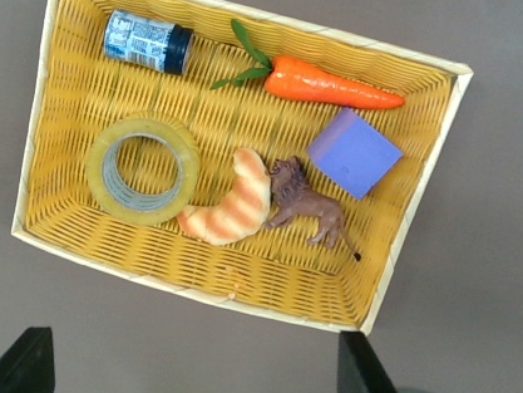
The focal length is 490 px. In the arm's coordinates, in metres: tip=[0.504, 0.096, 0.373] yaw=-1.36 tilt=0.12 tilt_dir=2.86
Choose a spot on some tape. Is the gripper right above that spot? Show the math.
Tape: at (138, 207)
Where the gripper would land: (239, 144)
Error right in the image ~ -0.105 m
Error up in the image ~ -0.060 m
Image right, in the arm's axes = (cos(yaw), sin(yaw)) = (cos(-1.36), sin(-1.36)) = (0.209, -0.978)
Image up, in the arm's axes = (-sin(yaw), cos(yaw)) = (0.978, 0.209)
Move = error right * image right + error up * image up = -0.105 * (0.209, -0.978) + (-0.060) * (0.978, 0.209) = (-0.081, 0.090) m
Goal = tip + move = (0.504, 0.096) + (-0.081, 0.090) = (0.423, 0.186) m
Distance to move = sqrt((-0.081)**2 + 0.090**2) = 0.121 m
Lined up (within 0.02 m)? 0.121 >= 0.02, so no
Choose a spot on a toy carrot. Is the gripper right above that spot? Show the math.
Toy carrot: at (292, 78)
Where the gripper would land: (239, 144)
Error right in the image ~ 0.054 m
Error up in the image ~ 0.071 m
Image right, in the arm's axes = (cos(yaw), sin(yaw)) = (cos(-1.36), sin(-1.36)) = (0.209, -0.978)
Image up, in the arm's axes = (-sin(yaw), cos(yaw)) = (0.978, 0.209)
Move = error right * image right + error up * image up = 0.054 * (0.209, -0.978) + 0.071 * (0.978, 0.209) = (0.081, -0.038) m
Goal = tip + move = (0.504, 0.096) + (0.081, -0.038) = (0.585, 0.058) m
Distance to move = sqrt(0.081**2 + (-0.038)**2) = 0.089 m
Lined up (within 0.02 m)? 0.089 >= 0.02, so no
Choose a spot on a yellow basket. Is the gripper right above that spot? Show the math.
Yellow basket: at (270, 275)
Where the gripper would land: (239, 144)
Error right in the image ~ 0.033 m
Error up in the image ~ -0.143 m
Image right, in the arm's axes = (cos(yaw), sin(yaw)) = (cos(-1.36), sin(-1.36)) = (0.209, -0.978)
Image up, in the arm's axes = (-sin(yaw), cos(yaw)) = (0.978, 0.209)
Move = error right * image right + error up * image up = 0.033 * (0.209, -0.978) + (-0.143) * (0.978, 0.209) = (-0.133, -0.062) m
Goal = tip + move = (0.504, 0.096) + (-0.133, -0.062) = (0.371, 0.034) m
Distance to move = sqrt((-0.133)**2 + (-0.062)**2) = 0.147 m
Lined up (within 0.02 m)? 0.147 >= 0.02, so no
